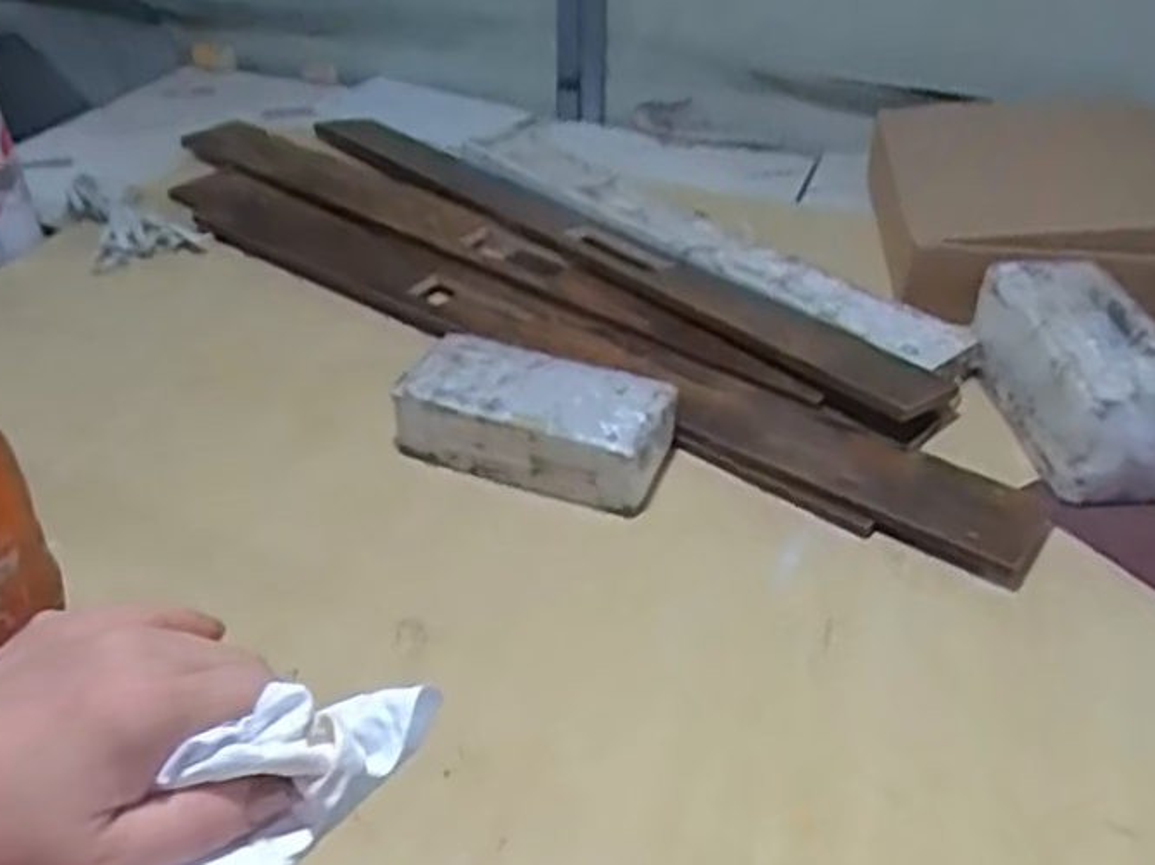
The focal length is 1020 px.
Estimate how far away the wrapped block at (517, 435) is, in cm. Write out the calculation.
Edges: (392, 388), (668, 457)
True size: about 22.3 cm
Size in pixels = sqrt((668 - 392)^2 + (457 - 388)^2) = 284 px
Distance from the camera = focal length * true size / size in pixels = 1020 * 22.3 / 284 = 80.1 cm
